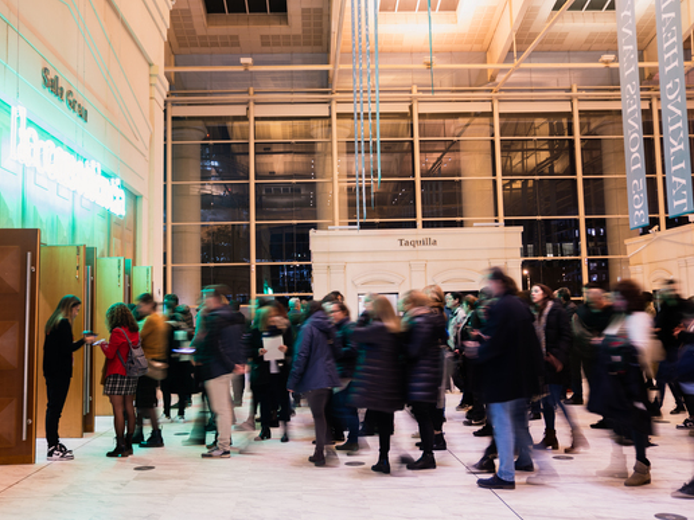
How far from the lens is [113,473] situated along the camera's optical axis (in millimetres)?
4895

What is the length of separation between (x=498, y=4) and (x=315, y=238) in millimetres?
9415

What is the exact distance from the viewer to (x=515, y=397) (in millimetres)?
4146

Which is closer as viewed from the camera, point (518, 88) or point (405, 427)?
point (405, 427)

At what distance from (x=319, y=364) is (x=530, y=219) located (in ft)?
49.9

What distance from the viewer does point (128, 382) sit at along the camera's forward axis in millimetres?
5429

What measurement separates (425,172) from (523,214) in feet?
11.2

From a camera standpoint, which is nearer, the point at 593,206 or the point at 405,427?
the point at 405,427

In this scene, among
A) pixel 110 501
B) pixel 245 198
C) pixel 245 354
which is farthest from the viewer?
pixel 245 198

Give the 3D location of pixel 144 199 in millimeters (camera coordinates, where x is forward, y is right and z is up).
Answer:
(11178, -3908, 1168)

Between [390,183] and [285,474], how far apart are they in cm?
1477

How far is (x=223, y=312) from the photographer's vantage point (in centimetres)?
529

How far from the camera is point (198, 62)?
18743mm

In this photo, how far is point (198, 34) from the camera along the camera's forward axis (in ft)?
58.8

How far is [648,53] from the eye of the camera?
18.9 metres

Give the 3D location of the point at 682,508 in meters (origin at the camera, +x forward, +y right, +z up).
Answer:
(3.86, 2.17, -1.61)

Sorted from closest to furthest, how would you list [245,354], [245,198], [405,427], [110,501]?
[110,501], [245,354], [405,427], [245,198]

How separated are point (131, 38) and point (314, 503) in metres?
9.10

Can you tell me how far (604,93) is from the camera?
762 inches

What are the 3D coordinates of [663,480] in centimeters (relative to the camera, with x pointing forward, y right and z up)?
(452, 240, -167)

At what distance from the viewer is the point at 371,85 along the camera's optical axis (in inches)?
739

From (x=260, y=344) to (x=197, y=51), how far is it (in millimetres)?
14817

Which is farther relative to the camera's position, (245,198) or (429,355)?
(245,198)
